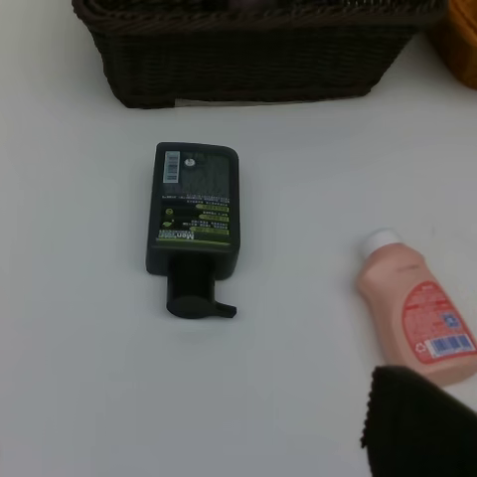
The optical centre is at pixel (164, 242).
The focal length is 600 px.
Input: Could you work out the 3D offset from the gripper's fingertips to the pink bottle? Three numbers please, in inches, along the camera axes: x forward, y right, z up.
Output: (9.9, 6.2, -1.1)
